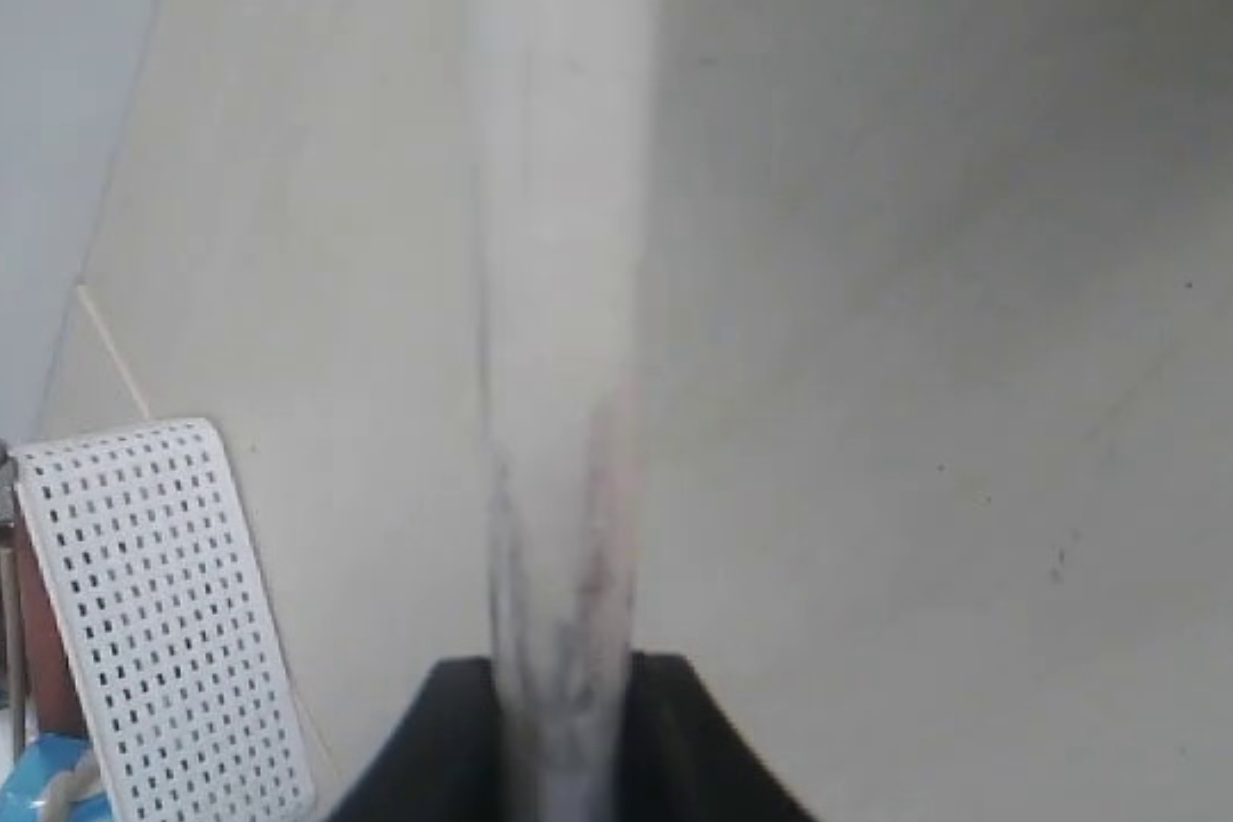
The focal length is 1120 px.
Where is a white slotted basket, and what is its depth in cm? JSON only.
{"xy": [133, 512], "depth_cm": 47.7}
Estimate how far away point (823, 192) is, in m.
0.264
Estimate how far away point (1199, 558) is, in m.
0.223
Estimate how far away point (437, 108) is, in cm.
35.8
